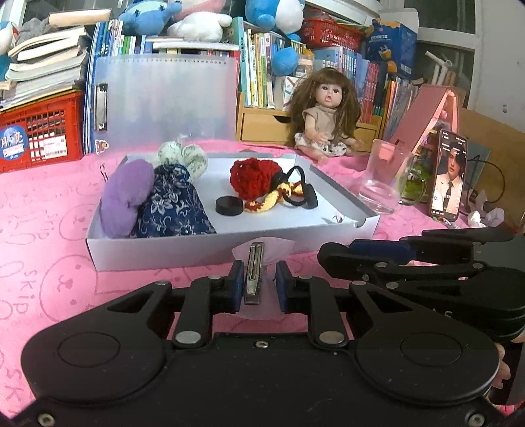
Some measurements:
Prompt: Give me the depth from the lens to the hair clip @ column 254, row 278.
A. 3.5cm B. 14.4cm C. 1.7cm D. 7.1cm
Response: B

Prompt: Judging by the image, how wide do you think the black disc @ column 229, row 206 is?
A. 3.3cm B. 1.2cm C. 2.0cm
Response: A

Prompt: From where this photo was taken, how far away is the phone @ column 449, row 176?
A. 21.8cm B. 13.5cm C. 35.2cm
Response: C

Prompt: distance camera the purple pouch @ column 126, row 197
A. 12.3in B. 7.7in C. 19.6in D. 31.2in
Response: B

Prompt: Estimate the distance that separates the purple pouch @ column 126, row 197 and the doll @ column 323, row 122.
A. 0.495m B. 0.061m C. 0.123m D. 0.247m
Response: A

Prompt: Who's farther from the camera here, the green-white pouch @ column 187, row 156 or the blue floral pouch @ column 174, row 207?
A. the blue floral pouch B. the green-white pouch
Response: B

